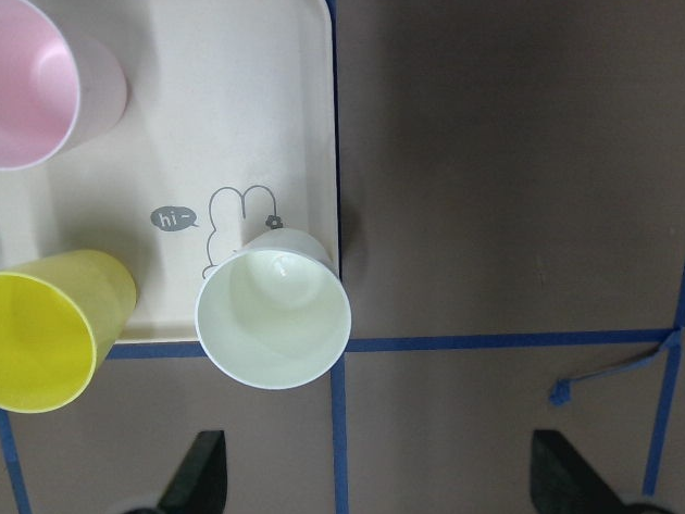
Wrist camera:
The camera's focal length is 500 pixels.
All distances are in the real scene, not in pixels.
1. What is the Euclidean distance between point (427, 380) and point (89, 117)?
around 26.5 centimetres
2. What is the true 3D distance from point (75, 237) to point (166, 498)?
around 25.5 centimetres
3. What's the depth to point (601, 222)?
around 32.6 centimetres
4. So how far is point (601, 222) from point (632, 330)?
around 8.4 centimetres
5. What depth does the camera see point (75, 237) at?
around 31.9 centimetres
6. Say whether point (578, 490) sits closer to the lens than point (632, 330) does. Yes or no?
yes
7. What depth does the camera see point (166, 498) at?
around 11.0 centimetres
